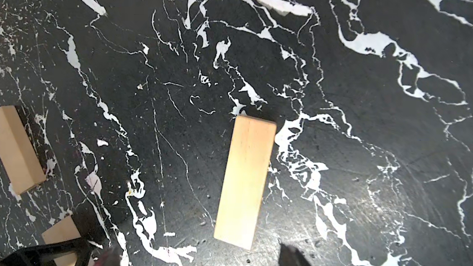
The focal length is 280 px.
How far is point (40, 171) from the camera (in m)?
0.26
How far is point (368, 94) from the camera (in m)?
0.20
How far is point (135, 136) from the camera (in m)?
0.24
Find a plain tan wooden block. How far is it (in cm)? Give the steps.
Position in the image: (252, 135)
Endpoints: (231, 243), (257, 118)
Apparent size = sqrt((257 - 231)**2 + (243 - 118)**2) = 128 px
Physical size ~ 9.0 cm
Distance from the camera = focal length * physical size / apparent size = 280 * 9.0 / 128 = 19.7 cm
